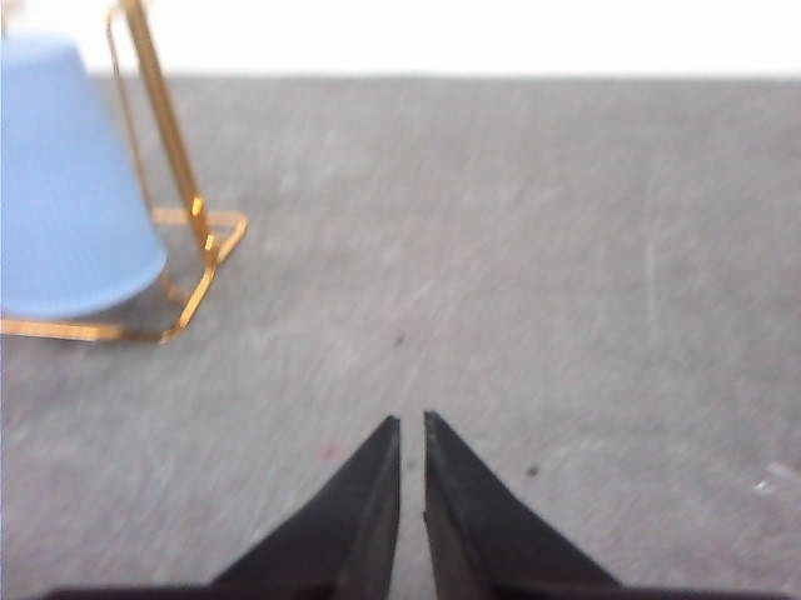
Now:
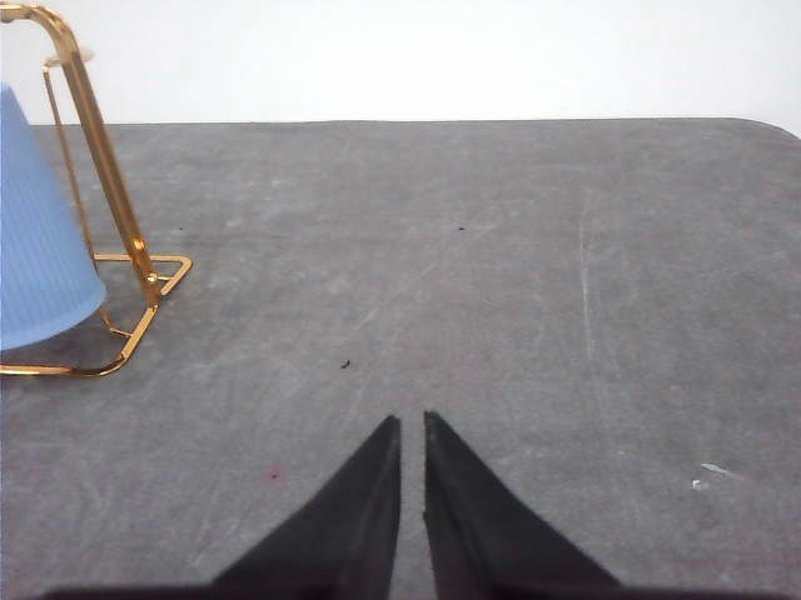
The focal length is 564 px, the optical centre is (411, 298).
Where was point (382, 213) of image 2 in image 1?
[437, 176]
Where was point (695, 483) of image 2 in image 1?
[759, 486]
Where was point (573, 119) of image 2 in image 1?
[643, 73]
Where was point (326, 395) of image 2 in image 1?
[379, 372]
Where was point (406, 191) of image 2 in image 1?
[461, 153]
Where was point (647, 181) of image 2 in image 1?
[722, 148]
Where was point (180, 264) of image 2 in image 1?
[237, 224]
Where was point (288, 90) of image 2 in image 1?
[341, 39]
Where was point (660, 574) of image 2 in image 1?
[718, 581]
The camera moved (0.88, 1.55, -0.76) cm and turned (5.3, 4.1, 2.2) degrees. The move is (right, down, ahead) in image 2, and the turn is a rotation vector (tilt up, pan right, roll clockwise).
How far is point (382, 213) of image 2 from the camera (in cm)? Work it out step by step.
Match in image 1: (437, 176)
Lens distortion: small
With the camera's turn undone = (437, 176) rotated by (-5.3, -4.1, -2.2) degrees = (393, 230)
Parallax in y = 230 - 213 = 17 px
Pixels from centre = 230 - 298 = -68 px
Depth = (focal length × move down - pixels from centre × move ahead) / parallax = (564 × 1.55 - (-68) × (-0.76)) / 17 = (874.2 - 51.68) / 17 = 822.52 / 17 = 48.4 cm
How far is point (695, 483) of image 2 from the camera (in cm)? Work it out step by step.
Match in image 1: (759, 486)
Lens distortion: small
With the camera's turn undone = (759, 486) rotated by (-5.3, -4.1, -2.2) degrees = (724, 524)
Parallax in y = 524 - 483 = 41 px
Pixels from centre = 524 - 298 = 226 px
Depth = (focal length × move down - pixels from centre × move ahead) / parallax = (564 × 1.55 - 226 × (-0.76)) / 41 = (874.2 - (-171.76)) / 41 = 1045.96 / 41 = 25.5 cm
